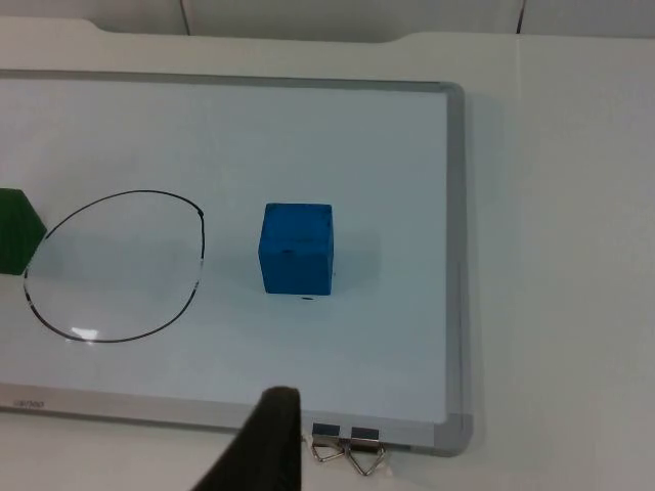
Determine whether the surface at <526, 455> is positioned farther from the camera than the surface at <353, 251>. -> No.
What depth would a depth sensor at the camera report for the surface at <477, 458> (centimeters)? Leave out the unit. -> 38.1
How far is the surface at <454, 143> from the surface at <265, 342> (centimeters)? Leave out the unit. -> 25.9
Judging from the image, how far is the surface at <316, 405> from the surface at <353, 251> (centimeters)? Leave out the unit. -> 13.4
